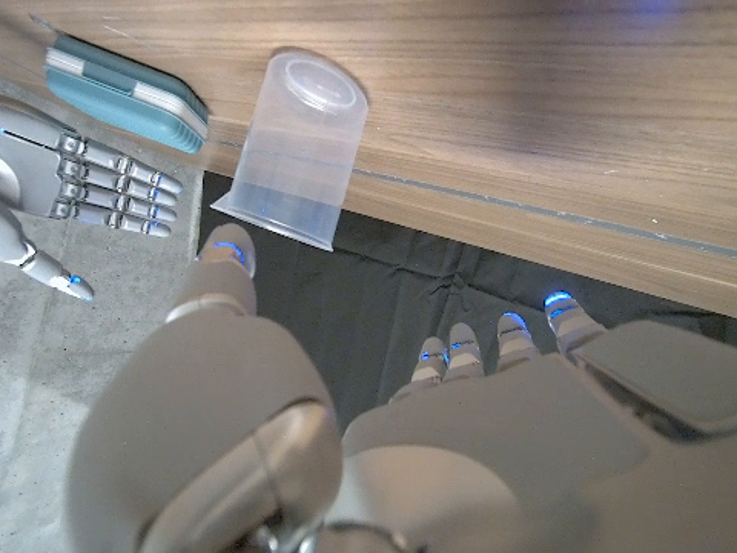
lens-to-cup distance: 20.6 cm
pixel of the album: no album in view
